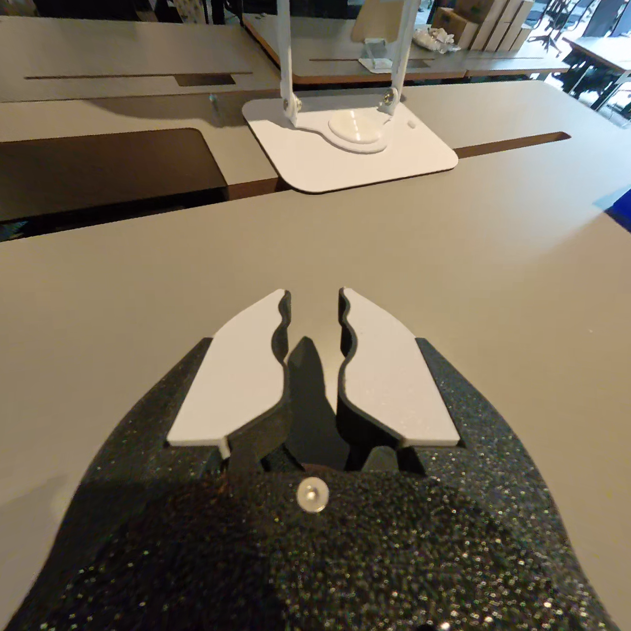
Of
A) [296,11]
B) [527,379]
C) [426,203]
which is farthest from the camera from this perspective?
[296,11]

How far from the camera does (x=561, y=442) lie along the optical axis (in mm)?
171

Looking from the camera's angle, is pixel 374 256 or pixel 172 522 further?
pixel 374 256

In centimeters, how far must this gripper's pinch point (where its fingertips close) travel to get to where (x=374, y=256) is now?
10.4

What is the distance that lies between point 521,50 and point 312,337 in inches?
131.90

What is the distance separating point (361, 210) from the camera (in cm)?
25.1

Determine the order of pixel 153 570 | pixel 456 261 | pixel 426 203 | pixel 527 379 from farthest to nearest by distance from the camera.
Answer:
pixel 426 203 → pixel 456 261 → pixel 527 379 → pixel 153 570

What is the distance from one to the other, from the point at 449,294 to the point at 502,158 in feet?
0.860

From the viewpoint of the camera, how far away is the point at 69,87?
103.5 cm

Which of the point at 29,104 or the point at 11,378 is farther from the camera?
the point at 29,104

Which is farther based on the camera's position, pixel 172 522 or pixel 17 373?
pixel 17 373

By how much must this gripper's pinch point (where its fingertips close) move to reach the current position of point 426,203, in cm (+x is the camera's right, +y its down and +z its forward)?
(11.4, -10.5, 12.8)

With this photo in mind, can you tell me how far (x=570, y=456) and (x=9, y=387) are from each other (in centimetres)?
32.7

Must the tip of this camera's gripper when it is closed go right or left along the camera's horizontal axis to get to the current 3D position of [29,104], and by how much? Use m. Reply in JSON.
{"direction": "left", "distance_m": 0.269}

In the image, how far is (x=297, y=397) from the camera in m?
0.159

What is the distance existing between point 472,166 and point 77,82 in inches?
61.07

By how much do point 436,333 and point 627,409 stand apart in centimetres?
14.6

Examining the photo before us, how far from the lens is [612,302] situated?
0.244 meters

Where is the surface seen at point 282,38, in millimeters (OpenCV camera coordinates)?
(-31, -256, 245)

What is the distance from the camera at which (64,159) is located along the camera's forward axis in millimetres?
222

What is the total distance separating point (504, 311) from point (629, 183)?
36.5 centimetres

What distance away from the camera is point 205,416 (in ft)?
0.223

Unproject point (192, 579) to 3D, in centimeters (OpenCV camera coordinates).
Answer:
(-1.9, 4.0, 4.0)

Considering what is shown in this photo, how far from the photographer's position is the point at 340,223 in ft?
0.781

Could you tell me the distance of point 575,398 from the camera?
189 mm

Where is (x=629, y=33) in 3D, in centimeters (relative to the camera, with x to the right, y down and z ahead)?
(421.8, -378.2, 355.3)

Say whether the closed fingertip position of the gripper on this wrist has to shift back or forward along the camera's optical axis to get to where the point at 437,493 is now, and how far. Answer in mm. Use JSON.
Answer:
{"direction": "back", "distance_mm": 93}
